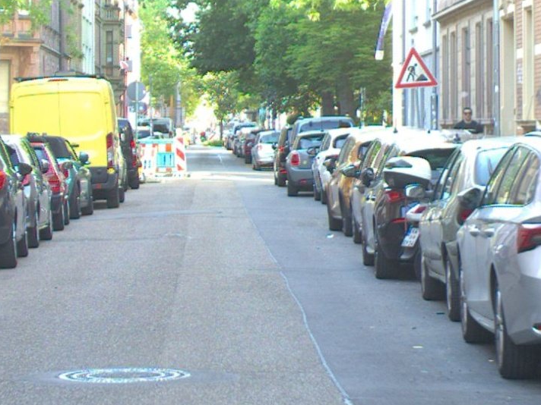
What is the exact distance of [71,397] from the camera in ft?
46.4

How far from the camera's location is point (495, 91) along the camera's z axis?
182ft

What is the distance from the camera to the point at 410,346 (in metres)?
17.8

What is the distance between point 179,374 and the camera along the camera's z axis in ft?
50.5

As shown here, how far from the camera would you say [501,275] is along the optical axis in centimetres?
1659

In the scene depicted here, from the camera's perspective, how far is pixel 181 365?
52.4 feet

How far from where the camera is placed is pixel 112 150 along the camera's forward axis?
1916 inches

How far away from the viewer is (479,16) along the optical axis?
193 feet

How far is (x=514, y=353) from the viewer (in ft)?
50.5
